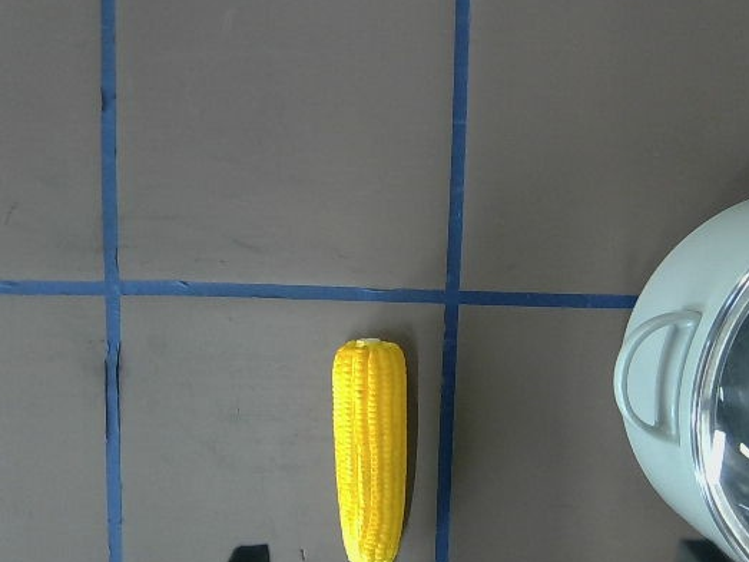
To tap the corn on the edge farthest from the gripper, which edge should the gripper aim for, left or right as seen by the camera?
Answer:
left
From the camera's view, does the corn add to the count of things on the gripper's right side?
Answer:
no
